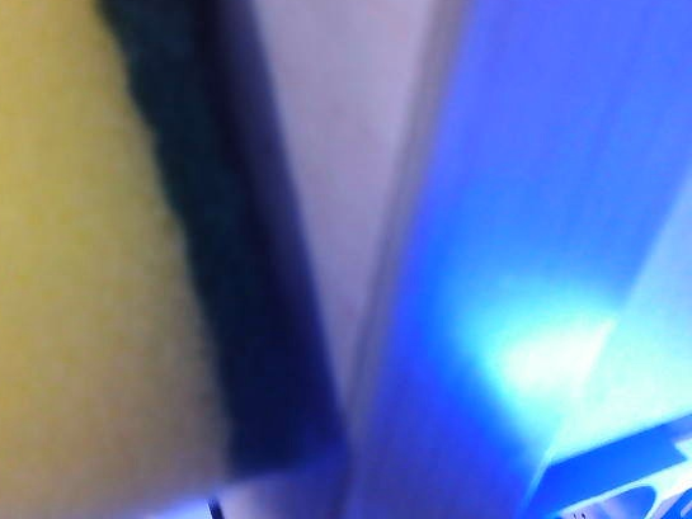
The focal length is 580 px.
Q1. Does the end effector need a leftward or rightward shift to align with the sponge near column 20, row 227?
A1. left

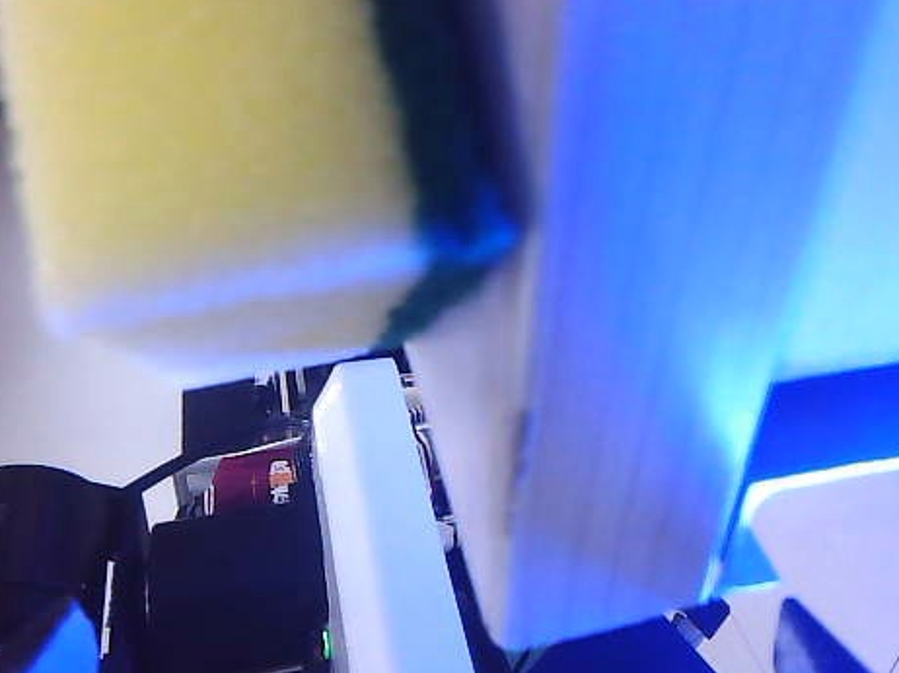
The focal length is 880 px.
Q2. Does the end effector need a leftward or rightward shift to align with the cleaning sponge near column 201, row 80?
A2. left

